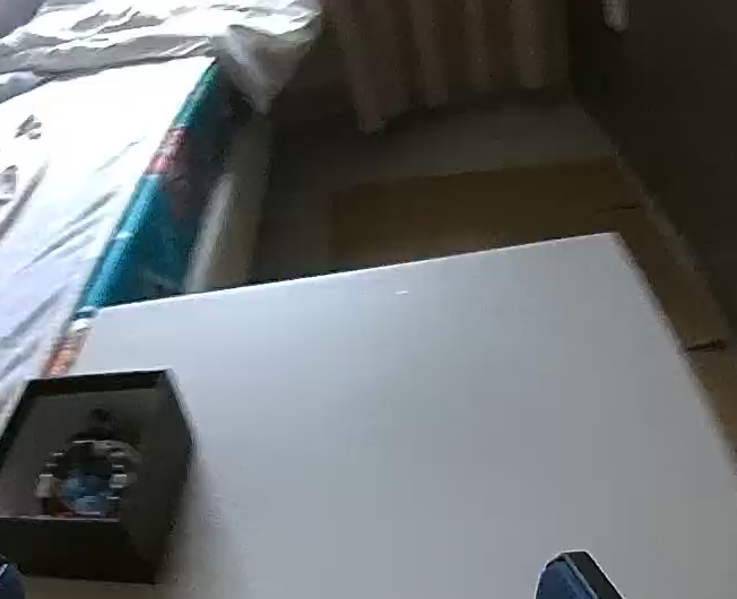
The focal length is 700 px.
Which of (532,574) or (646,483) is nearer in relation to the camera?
(532,574)

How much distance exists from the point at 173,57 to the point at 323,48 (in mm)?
583

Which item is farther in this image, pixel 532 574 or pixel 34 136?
pixel 34 136

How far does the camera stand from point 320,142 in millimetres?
1829

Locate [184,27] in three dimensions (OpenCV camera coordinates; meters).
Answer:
(-0.346, -0.546, 1.277)

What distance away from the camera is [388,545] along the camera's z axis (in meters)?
0.350

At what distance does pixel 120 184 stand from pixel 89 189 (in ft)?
0.139

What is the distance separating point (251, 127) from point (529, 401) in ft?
3.727

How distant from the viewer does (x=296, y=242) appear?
4.842 ft

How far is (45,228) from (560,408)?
0.594 metres

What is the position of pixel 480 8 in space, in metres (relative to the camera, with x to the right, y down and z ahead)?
(0.308, -0.758, 1.698)

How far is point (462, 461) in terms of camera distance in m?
0.390

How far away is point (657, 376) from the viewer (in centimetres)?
41.4

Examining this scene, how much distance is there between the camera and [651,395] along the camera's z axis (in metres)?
0.403

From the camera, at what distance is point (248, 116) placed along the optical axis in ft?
4.591

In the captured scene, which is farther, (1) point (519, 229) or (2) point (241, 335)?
(1) point (519, 229)

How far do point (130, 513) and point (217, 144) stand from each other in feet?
3.082

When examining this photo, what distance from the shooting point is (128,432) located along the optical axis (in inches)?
16.33

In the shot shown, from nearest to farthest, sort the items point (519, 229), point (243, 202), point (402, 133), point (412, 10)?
point (243, 202)
point (519, 229)
point (412, 10)
point (402, 133)

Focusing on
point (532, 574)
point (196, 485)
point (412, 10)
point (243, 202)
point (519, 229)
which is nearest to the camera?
point (532, 574)

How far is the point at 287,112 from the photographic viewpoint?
183.9 cm

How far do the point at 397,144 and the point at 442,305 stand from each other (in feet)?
4.399

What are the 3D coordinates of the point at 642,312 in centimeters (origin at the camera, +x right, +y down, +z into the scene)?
(19.3, 0.6, 46.4)
